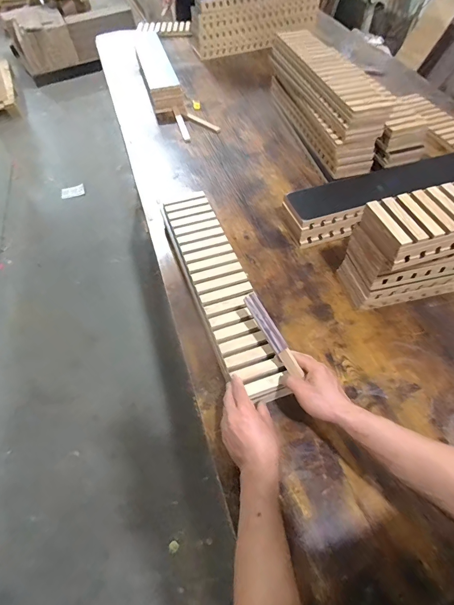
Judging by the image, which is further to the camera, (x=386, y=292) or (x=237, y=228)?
(x=237, y=228)

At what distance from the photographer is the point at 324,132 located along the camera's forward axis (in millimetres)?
1009

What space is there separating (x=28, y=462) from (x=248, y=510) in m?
1.278

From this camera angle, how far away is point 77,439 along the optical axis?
1.465 meters

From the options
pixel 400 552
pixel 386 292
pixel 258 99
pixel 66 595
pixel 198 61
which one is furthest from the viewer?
pixel 198 61

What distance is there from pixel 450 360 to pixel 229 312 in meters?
0.443

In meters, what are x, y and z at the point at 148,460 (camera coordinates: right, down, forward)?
(-0.330, 0.663, 1.433)

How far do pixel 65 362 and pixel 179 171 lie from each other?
1.075 m

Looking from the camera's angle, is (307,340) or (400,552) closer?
(400,552)

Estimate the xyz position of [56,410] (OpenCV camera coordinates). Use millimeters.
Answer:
(-748, 476, 1499)

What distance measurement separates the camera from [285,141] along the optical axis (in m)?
1.180

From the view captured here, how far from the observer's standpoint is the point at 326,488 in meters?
0.551

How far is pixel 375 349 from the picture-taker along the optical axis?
698mm

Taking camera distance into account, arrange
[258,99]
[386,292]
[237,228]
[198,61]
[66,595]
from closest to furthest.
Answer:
[386,292] → [237,228] → [66,595] → [258,99] → [198,61]

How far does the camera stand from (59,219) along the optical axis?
234.7 centimetres

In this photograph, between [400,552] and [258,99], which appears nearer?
[400,552]

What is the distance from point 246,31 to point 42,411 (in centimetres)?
193.0

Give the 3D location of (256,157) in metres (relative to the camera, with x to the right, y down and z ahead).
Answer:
(0.099, -0.484, 1.144)

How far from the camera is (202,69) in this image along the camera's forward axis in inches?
60.12

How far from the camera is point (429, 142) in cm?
110.5

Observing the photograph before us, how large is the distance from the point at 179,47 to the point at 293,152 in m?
1.016

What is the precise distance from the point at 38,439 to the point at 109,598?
0.636 m

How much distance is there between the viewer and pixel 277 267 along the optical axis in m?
0.849
